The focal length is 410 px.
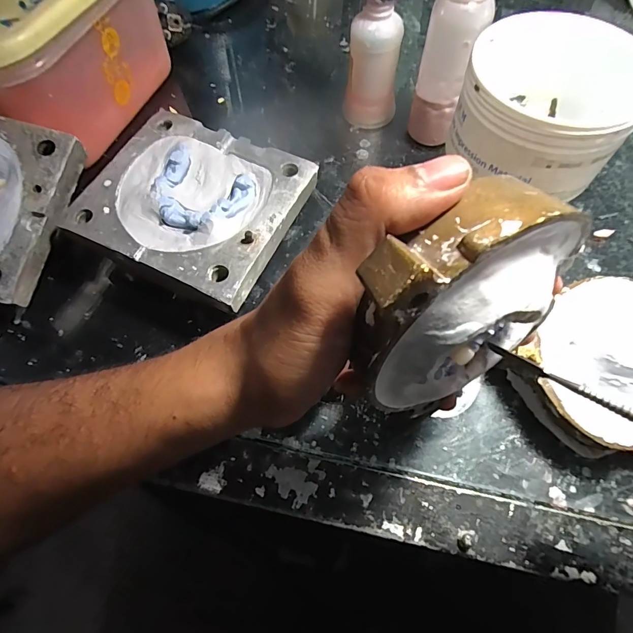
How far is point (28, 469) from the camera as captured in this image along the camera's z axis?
0.164m

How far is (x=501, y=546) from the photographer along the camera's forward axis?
8.33 inches

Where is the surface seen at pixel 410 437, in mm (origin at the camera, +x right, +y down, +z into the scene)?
(54, 70, 234)

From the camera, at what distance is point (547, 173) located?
0.700 ft

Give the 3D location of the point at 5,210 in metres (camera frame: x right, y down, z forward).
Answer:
(-0.188, -0.064, 0.246)

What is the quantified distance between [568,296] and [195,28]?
0.388 meters

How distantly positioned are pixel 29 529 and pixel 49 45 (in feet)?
0.857

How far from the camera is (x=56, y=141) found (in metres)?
0.256

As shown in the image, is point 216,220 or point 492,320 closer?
point 492,320

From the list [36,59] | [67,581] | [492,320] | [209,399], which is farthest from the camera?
[67,581]

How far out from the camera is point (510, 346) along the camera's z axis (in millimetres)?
172

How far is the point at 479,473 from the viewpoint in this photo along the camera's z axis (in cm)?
22.6

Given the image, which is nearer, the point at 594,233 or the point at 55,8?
the point at 55,8

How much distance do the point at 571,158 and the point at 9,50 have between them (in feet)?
0.999

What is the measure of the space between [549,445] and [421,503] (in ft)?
0.267

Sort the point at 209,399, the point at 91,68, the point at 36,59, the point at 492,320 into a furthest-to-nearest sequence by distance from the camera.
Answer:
the point at 91,68, the point at 36,59, the point at 209,399, the point at 492,320

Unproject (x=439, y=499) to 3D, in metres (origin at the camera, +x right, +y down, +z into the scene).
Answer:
(0.067, 0.100, 0.221)

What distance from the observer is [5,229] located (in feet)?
0.802

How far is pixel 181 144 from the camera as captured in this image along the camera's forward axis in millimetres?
272

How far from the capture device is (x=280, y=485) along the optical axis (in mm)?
225

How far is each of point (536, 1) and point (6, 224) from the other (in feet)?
1.693

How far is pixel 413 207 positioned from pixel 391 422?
5.98 inches
